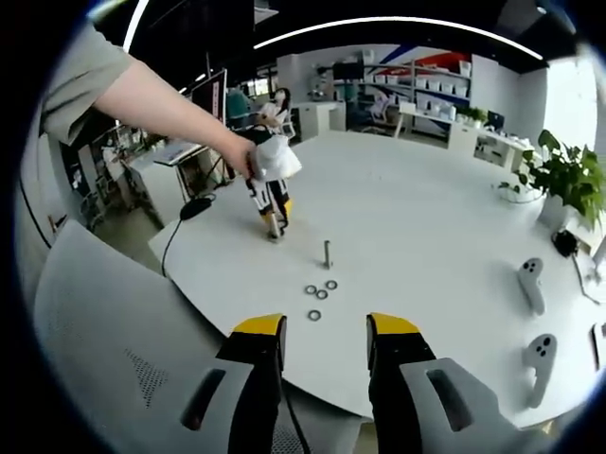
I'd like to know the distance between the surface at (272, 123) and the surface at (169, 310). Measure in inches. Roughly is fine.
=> 105 in
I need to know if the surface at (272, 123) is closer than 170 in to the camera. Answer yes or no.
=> yes
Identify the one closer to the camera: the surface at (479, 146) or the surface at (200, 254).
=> the surface at (200, 254)
